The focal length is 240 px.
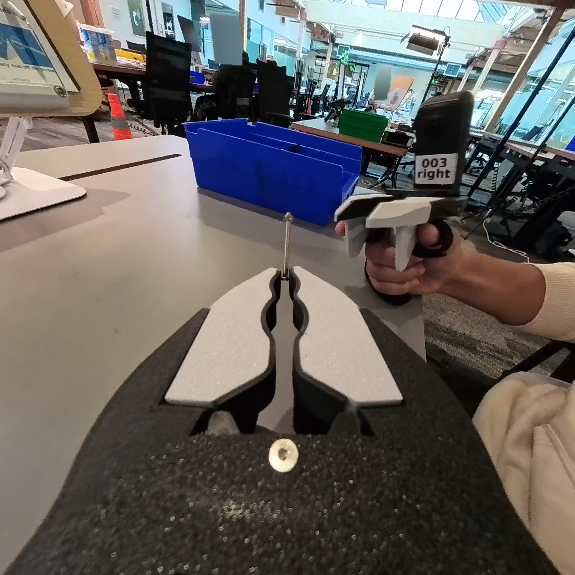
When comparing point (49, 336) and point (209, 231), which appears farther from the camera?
point (209, 231)

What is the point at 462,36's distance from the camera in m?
4.828

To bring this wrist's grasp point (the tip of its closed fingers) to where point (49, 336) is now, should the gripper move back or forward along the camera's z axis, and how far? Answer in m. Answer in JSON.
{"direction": "forward", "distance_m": 0.049}

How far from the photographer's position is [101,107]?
3985mm

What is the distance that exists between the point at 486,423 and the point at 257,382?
33.2 cm

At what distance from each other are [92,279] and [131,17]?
25.997 feet

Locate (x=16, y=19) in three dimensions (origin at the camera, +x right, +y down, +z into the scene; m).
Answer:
(-0.300, -0.297, 0.267)

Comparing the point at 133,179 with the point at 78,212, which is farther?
the point at 133,179

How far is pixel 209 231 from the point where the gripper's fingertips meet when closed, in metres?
0.248

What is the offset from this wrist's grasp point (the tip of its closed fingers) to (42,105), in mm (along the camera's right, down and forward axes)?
(-277, -198, 131)

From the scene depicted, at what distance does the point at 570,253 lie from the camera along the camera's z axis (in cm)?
244.9

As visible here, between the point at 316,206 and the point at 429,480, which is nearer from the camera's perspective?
the point at 429,480

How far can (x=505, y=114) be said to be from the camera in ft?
15.602

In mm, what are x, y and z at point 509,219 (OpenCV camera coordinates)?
(2691, -822, 2923)

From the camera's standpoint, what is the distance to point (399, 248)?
19.6cm

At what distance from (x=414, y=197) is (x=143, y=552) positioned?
0.251m

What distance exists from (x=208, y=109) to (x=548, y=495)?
4.246 metres

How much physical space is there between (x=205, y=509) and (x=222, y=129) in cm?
59.3

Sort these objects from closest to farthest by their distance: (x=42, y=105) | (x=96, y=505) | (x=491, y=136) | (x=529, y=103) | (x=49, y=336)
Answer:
(x=96, y=505)
(x=49, y=336)
(x=42, y=105)
(x=529, y=103)
(x=491, y=136)

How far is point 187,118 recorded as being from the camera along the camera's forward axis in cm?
275.6

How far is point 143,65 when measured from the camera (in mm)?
2218

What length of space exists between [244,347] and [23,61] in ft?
1.425

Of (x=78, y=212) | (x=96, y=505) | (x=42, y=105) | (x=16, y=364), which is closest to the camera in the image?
(x=96, y=505)

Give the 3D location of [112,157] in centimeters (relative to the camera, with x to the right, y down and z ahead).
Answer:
(-37.7, -28.0, 52.1)

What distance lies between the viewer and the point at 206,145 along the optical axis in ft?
1.336

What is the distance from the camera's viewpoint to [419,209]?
18.0 centimetres

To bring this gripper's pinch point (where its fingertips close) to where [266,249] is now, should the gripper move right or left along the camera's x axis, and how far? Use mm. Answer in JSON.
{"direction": "left", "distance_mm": 29}
